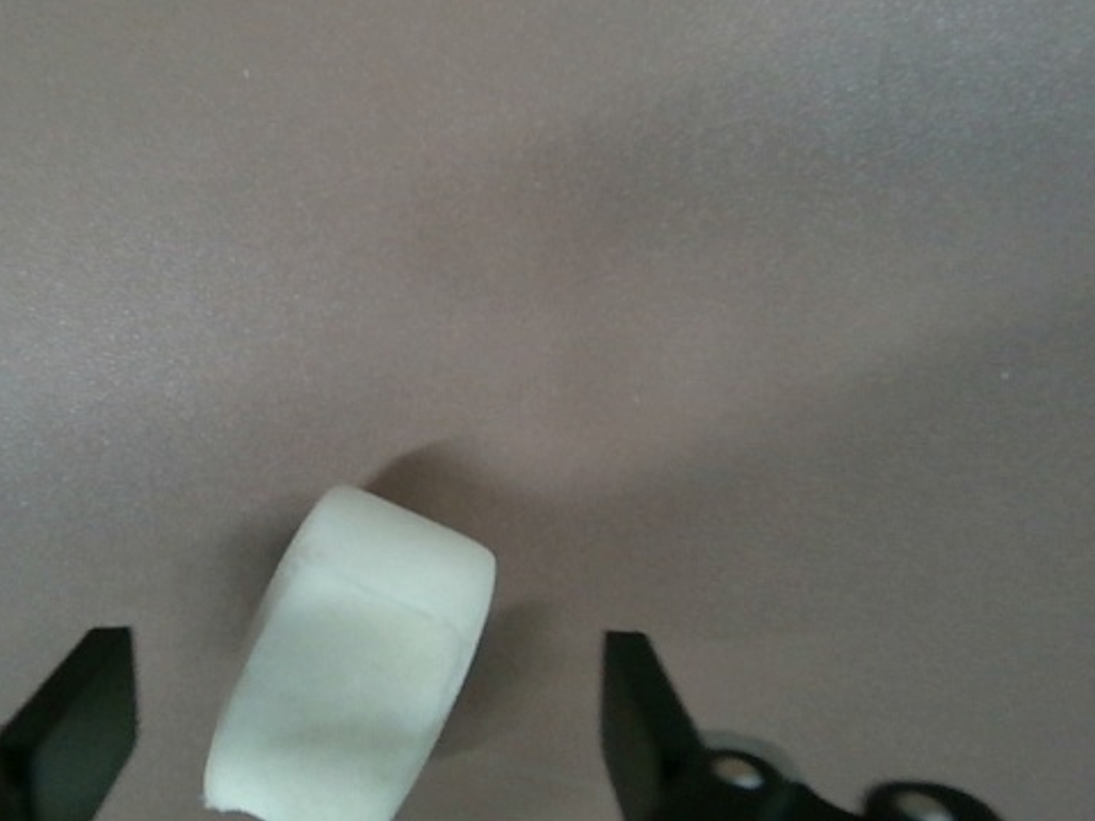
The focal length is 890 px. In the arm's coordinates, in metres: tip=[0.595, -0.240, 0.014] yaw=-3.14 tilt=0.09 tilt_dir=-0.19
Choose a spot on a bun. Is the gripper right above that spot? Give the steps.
Bun: pixel (359, 696)
Where the gripper would land: (366, 690)
Gap right in the picture: about 0.002 m
Gap up in the picture: about 0.007 m
Picture right, in the arm's axes = (cos(yaw), sin(yaw)) = (cos(-3.14), sin(-3.14)) = (-1.000, -0.002)
Picture up, in the arm's axes = (-sin(yaw), cos(yaw)) = (0.002, -1.000)
Move = gap right * picture right + gap up * picture up = 0.002 * (-1.000, -0.002) + 0.007 * (0.002, -1.000) = (-0.002, -0.007) m
New position = tip + move = (0.595, -0.240) + (-0.002, -0.007) = (0.593, -0.247) m
Length of the move = sqrt((-0.002)^2 + (-0.007)^2) = 0.007 m
Lined up (within 0.02 m)? 0.007 < 0.02, so yes
